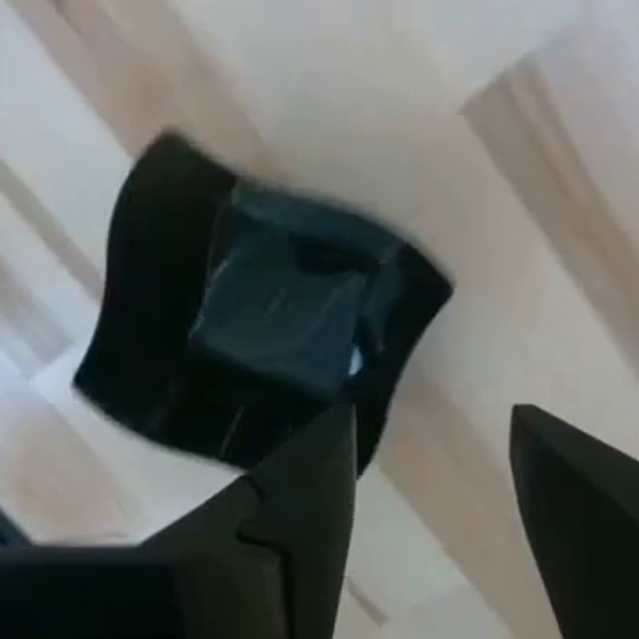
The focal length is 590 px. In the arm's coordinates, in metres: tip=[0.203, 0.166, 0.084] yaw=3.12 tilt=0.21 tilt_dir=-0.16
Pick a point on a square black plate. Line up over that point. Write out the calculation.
Square black plate: at (146, 270)
Spot straight below the gripper: (467, 299)
Error right in the picture ≈ -0.092 m
Error up in the picture ≈ 0.012 m
Picture right, in the arm's axes = (cos(yaw), sin(yaw)) = (cos(3.12), sin(3.12)) = (-1.000, 0.022)
Picture up, in the arm's axes = (-sin(yaw), cos(yaw)) = (-0.022, -1.000)
Move = error right × picture right + error up × picture up = -0.092 × (-1.000, 0.022) + 0.012 × (-0.022, -1.000) = (0.092, -0.014) m
Target = tip + move = (0.203, 0.166) + (0.092, -0.014) = (0.295, 0.152) m
Distance to move = √(0.092² + (-0.014)²) = 0.093 m
Lined up before moving (within 0.02 m)? 0.093 ≥ 0.02, so no
